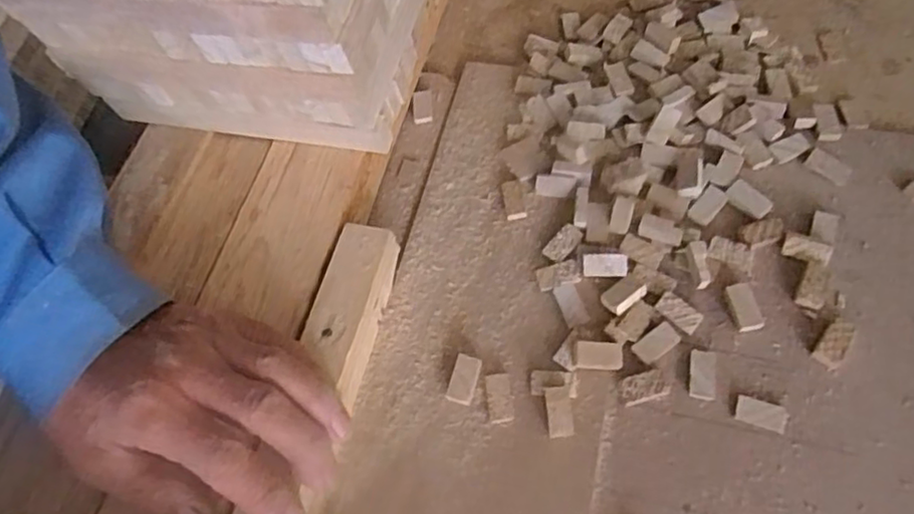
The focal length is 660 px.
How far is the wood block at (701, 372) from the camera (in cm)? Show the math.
Edge pixels: (702, 350), (702, 402)
True size ≈ 3.0 cm
Apparent size = 402 − 350 = 52 px
Depth = focal length × true size / apparent size = 660 × 3.0 / 52 = 38.1 cm
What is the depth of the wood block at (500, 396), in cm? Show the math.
Edge pixels: (495, 373), (501, 425)
True size ≈ 3.0 cm
Apparent size = √((501 − 495)² + (425 − 373)²) = 52 px
Depth = focal length × true size / apparent size = 660 × 3.0 / 52 = 38.1 cm
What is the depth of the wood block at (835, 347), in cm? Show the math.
Edge pixels: (847, 322), (821, 365)
True size ≈ 2.8 cm
Apparent size = √((847 − 821)² + (365 − 322)²) = 50 px
Depth = focal length × true size / apparent size = 660 × 2.8 / 50 = 37.0 cm
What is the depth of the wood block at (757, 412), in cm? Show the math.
Edge pixels: (734, 406), (787, 422)
True size ≈ 3.0 cm
Apparent size = √((787 − 734)² + (422 − 406)²) = 55 px
Depth = focal length × true size / apparent size = 660 × 3.0 / 55 = 36.0 cm
